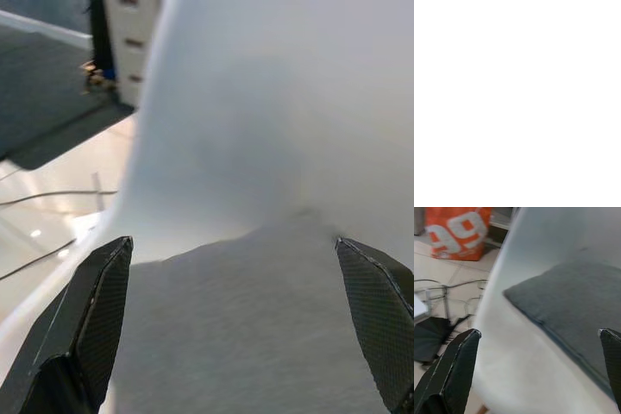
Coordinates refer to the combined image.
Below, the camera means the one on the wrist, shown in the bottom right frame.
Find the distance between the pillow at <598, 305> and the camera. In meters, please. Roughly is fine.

~0.41 meters.

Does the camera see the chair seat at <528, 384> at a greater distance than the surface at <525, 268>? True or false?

False.

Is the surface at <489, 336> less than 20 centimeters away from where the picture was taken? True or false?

False.

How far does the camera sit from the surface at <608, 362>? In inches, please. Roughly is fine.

~4 inches.

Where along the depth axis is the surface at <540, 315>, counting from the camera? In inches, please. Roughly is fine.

~18 inches.

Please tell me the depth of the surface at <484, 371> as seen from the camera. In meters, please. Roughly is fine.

~0.37 meters.

